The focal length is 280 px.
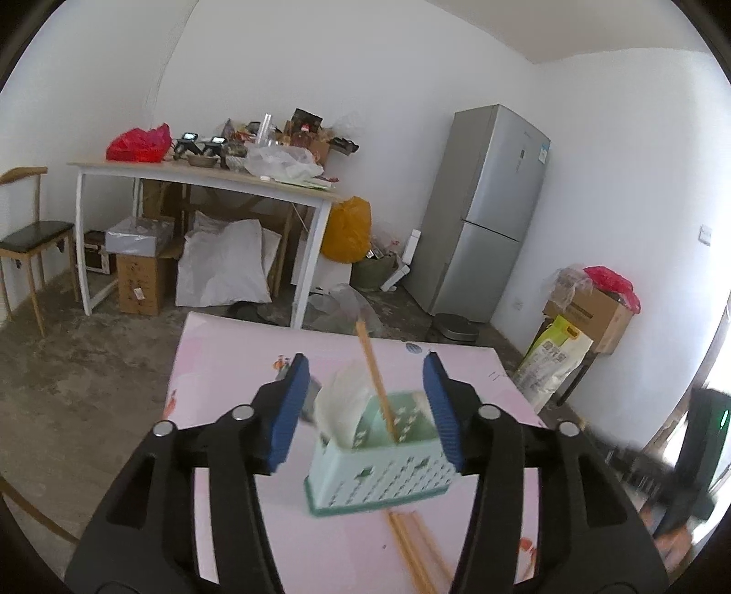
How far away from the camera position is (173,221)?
1.152 m

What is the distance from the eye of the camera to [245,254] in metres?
1.374

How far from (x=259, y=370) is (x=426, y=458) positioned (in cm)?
30.1

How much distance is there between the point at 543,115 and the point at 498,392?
2.452 metres

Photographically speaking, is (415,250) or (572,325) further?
(415,250)

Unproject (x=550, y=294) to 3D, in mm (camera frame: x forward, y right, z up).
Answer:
(1336, 1029, -24)

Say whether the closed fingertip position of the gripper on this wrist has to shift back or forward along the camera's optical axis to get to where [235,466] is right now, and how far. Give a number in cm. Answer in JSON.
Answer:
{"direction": "back", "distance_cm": 7.7}

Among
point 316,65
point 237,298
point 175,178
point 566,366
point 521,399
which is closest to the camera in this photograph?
point 521,399

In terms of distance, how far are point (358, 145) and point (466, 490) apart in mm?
2151

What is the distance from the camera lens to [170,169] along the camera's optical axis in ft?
2.322

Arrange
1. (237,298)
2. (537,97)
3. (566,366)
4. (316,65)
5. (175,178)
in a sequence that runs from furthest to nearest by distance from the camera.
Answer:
(537,97) → (316,65) → (237,298) → (566,366) → (175,178)

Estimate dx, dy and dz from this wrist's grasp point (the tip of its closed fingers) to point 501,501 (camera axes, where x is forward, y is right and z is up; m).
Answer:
(-0.087, 0.030, -0.011)

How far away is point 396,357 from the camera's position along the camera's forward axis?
0.570 metres

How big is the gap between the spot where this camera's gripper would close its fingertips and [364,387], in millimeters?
118

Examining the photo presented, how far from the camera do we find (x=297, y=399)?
95mm

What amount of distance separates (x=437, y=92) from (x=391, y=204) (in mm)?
1070

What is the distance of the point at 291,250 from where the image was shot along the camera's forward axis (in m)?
1.738

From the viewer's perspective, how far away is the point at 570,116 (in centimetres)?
145.8

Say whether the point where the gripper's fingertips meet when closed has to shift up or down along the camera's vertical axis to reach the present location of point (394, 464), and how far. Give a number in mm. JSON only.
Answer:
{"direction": "down", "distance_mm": 115}

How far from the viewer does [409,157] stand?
2.046 m

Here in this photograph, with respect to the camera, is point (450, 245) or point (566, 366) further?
point (450, 245)

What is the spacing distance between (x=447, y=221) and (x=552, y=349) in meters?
1.145

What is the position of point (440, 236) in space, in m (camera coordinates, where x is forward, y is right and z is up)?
(1.980, 0.531, 0.396)

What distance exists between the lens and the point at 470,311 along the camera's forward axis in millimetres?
2064

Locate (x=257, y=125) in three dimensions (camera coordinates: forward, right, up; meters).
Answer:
(1.623, -0.772, 1.165)

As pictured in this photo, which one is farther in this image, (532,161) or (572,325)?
(532,161)

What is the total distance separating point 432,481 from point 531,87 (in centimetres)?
314.9
